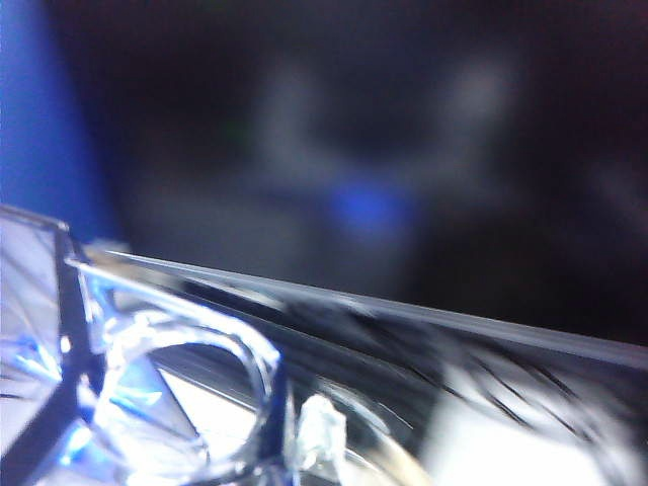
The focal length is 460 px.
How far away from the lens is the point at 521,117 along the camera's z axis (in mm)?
364

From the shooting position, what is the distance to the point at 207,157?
0.461 metres

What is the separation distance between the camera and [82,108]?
0.475 metres

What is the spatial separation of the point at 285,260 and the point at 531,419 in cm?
34.6

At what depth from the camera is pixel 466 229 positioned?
0.425 m

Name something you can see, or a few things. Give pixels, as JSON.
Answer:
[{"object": "transparent plastic cup", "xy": [153, 384]}]

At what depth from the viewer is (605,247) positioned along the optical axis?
397mm

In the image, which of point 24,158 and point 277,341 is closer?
point 277,341

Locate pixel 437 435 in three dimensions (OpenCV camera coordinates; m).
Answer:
(0.124, 0.223, 0.530)

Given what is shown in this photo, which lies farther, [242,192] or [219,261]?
[219,261]

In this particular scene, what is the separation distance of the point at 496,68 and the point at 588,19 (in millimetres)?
65

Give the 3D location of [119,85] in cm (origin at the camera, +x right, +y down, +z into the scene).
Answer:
(-20.1, -15.0, 44.4)

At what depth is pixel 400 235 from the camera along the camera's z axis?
0.448 meters

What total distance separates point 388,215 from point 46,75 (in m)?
0.480

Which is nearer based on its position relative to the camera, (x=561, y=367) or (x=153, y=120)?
(x=153, y=120)

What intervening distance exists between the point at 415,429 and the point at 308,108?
0.343 metres

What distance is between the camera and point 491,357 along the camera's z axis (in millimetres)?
624

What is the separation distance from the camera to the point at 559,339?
45.6 centimetres
